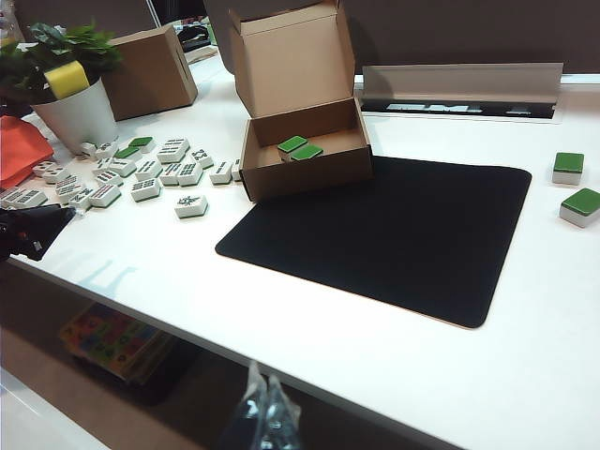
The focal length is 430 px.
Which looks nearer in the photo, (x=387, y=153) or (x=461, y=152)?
(x=461, y=152)

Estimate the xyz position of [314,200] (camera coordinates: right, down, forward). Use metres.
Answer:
(0.014, -0.036, 0.645)

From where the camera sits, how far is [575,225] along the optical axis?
0.50 m

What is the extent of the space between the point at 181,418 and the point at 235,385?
0.18 meters

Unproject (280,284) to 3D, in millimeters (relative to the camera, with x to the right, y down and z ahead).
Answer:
(-30, 75, 524)

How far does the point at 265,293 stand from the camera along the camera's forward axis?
1.698 ft

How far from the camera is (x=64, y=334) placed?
4.549 feet

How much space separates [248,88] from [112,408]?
1.12 metres

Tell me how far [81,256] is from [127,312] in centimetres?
16.4

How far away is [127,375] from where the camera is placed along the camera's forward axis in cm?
123.9

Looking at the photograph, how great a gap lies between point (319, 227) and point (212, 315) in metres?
0.19

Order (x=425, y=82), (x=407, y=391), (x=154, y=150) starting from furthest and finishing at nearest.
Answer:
(x=154, y=150)
(x=425, y=82)
(x=407, y=391)

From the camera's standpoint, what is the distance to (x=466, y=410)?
0.36 m

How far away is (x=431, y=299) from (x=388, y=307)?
46mm

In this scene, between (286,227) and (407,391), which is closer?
(407,391)

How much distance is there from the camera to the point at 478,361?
39.4cm

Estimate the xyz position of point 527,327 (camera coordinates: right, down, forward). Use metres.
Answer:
(0.212, 0.100, 0.410)

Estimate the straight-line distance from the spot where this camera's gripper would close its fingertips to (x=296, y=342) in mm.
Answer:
368

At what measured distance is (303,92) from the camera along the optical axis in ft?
2.61

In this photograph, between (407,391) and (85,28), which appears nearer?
(407,391)

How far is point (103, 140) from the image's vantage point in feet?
3.19

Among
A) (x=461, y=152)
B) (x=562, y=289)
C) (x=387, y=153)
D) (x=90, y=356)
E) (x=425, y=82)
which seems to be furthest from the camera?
(x=90, y=356)

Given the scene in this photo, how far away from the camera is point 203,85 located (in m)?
1.19

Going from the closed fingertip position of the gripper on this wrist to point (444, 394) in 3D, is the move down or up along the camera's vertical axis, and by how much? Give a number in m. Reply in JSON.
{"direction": "down", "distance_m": 0.113}

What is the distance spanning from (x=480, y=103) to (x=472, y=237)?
375mm

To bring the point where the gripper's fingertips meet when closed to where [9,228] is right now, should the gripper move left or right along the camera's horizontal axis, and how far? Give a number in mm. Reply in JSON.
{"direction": "left", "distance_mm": 311}

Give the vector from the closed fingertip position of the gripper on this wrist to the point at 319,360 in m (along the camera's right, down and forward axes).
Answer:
(0.023, 0.101, 0.335)
